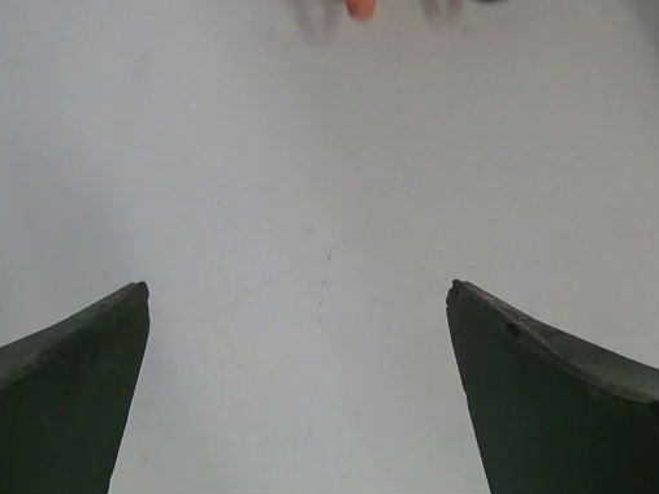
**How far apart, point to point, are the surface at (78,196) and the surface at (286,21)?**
The real-world distance between the surface at (78,196) and the surface at (286,21) is approximately 20.3 cm.

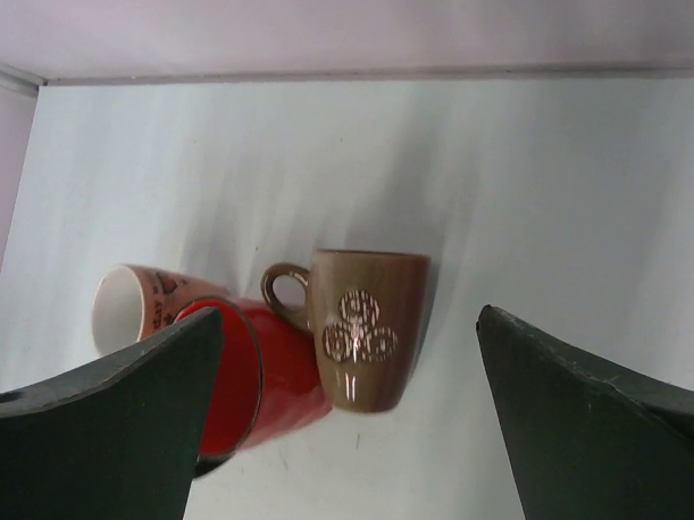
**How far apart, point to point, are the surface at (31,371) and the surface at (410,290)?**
The real-world distance between the surface at (31,371) and the surface at (410,290) is approximately 54.3 cm.

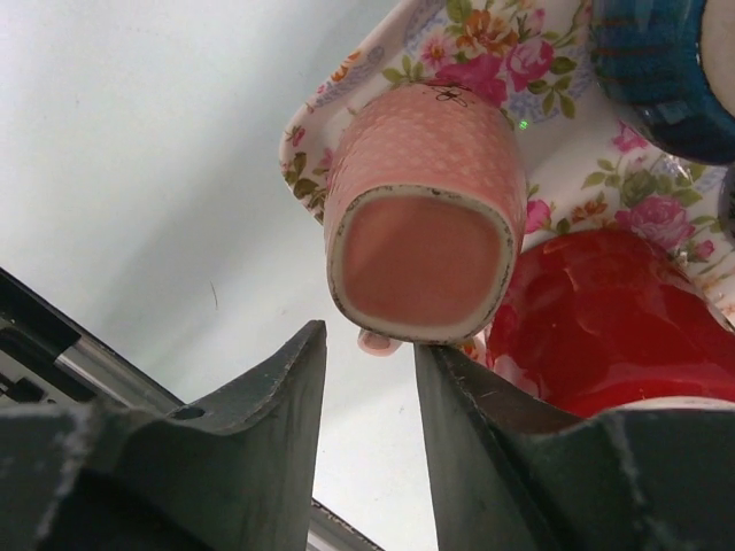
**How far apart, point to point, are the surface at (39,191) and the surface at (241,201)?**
The real-world distance between the surface at (39,191) and the surface at (241,201) is approximately 10.1 cm.

